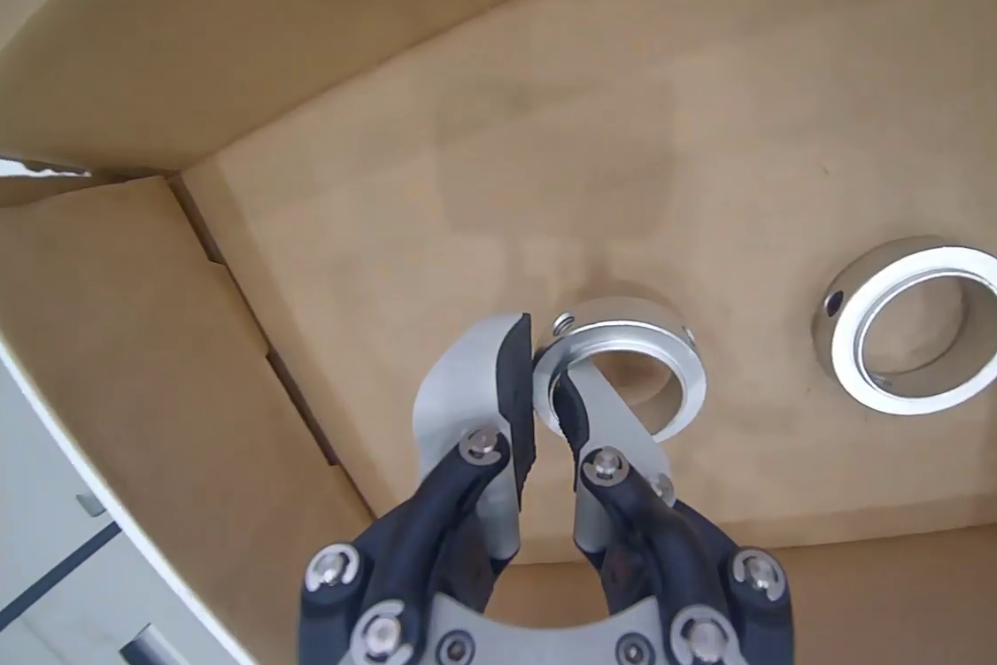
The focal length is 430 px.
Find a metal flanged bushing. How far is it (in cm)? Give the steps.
Pixel: (983, 349)
Edge pixels: (849, 394), (989, 254)
Size in pixels = √((989 - 849)² + (394 - 254)²) = 198 px
Physical size ≈ 5.0 cm
Depth = focal length × physical size / size in pixels = 430 × 5.0 / 198 = 10.9 cm
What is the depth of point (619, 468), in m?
0.091
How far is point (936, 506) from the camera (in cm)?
14.4
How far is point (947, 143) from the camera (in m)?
0.102
